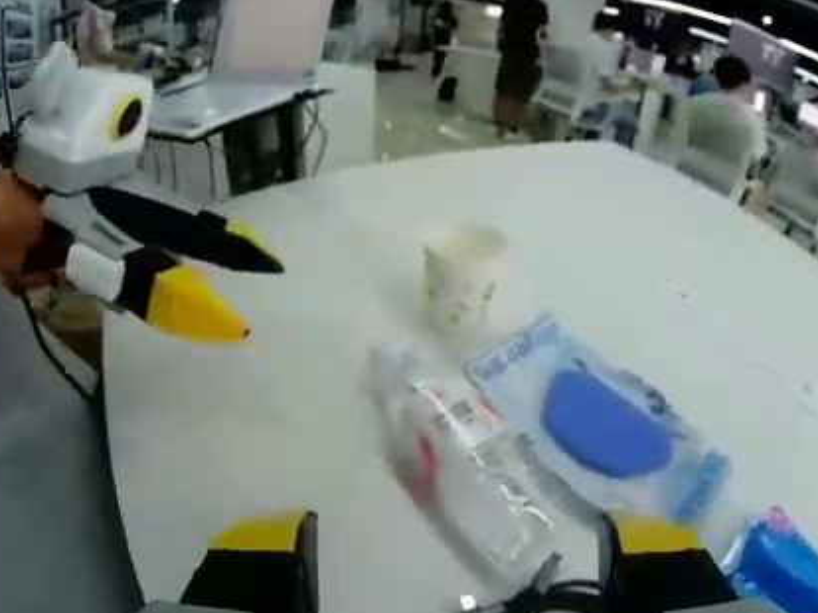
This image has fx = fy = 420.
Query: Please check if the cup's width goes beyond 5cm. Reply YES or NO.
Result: YES.
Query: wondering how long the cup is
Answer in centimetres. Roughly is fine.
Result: 9
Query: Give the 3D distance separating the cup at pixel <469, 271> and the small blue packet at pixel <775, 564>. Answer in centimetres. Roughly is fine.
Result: 32
